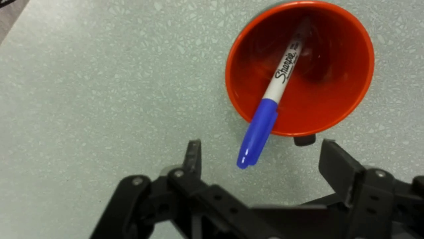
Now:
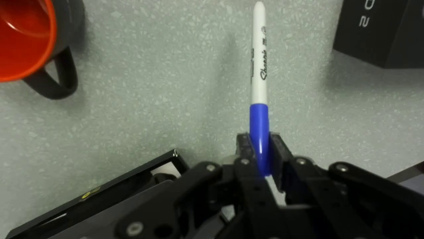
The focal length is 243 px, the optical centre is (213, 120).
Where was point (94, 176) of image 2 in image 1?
[287, 198]
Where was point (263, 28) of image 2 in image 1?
moved
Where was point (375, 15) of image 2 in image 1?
out of view
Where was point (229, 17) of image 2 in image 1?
out of view
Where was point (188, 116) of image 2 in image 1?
[406, 144]
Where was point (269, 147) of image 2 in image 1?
on the gripper
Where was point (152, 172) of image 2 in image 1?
hidden
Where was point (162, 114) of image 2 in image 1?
[373, 142]
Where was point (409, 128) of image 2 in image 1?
out of view
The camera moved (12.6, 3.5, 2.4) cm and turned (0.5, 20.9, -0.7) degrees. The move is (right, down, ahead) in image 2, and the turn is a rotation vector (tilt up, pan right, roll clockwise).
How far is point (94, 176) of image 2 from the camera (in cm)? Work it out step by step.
In image 1: (287, 198)
Lens distortion: small
Without the rotation = (287, 198) rotated by (-0.5, -20.9, 0.7) degrees = (195, 197)
Parallax in x = 195 - 94 = 101 px
Pixels from centre = 195 - 213 = -18 px
Depth = (focal length * move right - pixels from centre * move ahead) / parallax = (243 * 12.6 - (-18) * 2.4) / 101 = (3061.8 - (-43.2)) / 101 = 3105 / 101 = 30.7 cm
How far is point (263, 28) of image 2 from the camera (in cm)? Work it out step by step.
In image 1: it moved, so can't triangulate
Depth: about 18.6 cm
